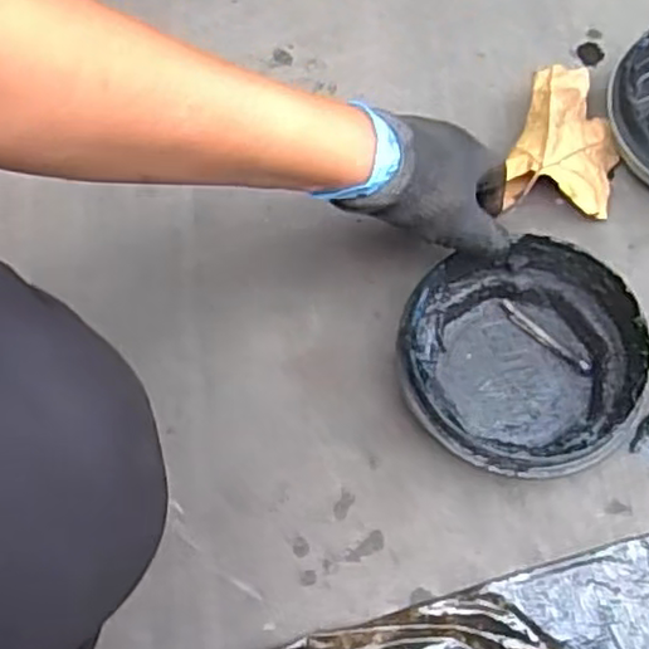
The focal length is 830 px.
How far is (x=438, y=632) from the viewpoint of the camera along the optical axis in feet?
1.720

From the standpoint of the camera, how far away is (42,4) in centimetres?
34.9

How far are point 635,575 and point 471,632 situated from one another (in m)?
0.117

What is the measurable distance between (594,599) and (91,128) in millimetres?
418

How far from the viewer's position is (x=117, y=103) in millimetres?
373

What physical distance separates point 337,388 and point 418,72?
0.946 ft

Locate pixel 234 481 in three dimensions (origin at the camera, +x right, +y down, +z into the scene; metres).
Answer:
(-0.061, 0.106, 0.565)

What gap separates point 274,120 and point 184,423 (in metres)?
0.261

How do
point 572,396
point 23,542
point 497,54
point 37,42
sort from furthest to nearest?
point 497,54, point 572,396, point 37,42, point 23,542

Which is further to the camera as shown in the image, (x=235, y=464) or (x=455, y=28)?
(x=455, y=28)

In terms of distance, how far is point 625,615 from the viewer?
0.530m

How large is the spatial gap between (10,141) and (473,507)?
14.59 inches

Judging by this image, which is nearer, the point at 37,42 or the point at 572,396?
the point at 37,42

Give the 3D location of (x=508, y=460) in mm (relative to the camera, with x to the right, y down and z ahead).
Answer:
(115, 85, 512)

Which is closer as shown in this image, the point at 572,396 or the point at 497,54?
the point at 572,396

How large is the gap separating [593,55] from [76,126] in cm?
50.0

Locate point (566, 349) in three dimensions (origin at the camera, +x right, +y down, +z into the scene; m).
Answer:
(0.175, 0.018, 0.593)

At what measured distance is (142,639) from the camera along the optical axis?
0.531 metres

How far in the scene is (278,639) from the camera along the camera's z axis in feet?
1.749

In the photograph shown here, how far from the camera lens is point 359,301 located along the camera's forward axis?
24.69 inches

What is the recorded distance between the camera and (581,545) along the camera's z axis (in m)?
0.548

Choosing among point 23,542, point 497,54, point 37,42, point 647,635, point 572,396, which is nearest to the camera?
point 23,542

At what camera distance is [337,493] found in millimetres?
568
